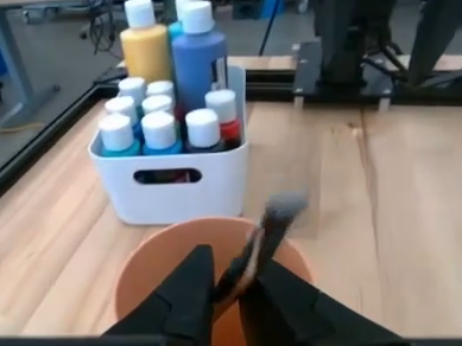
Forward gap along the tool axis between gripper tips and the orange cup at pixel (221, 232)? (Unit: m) ~0.058 m.
